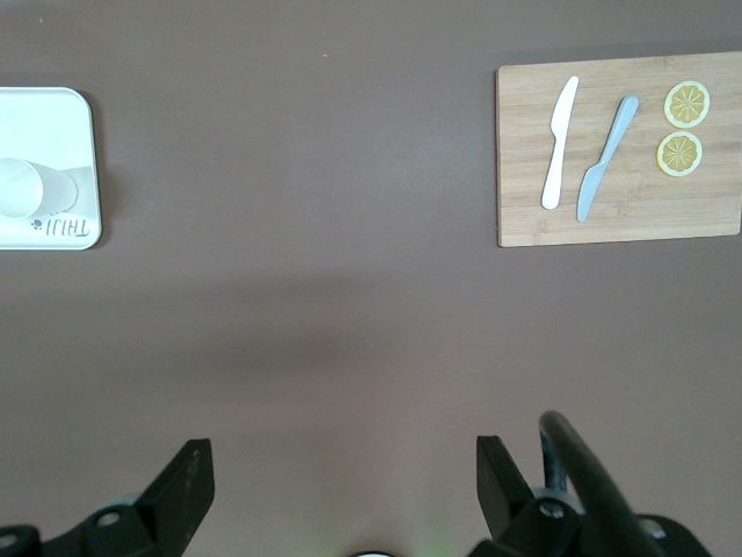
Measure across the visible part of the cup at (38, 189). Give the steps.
Physical span ~ 6.4 cm
Edge pixels: (38, 164), (38, 215)
Span in pixels = 215 - 164 = 51 px
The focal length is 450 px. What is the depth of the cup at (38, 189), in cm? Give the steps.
Depth = focal length * physical span / span in pixels = 450 * 6.4 / 51 = 56.5 cm
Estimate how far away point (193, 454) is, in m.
0.135
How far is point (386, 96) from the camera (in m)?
0.607
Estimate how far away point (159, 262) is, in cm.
64.6
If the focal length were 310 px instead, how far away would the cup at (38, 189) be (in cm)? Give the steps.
Depth = focal length * physical span / span in pixels = 310 * 6.4 / 51 = 38.9 cm
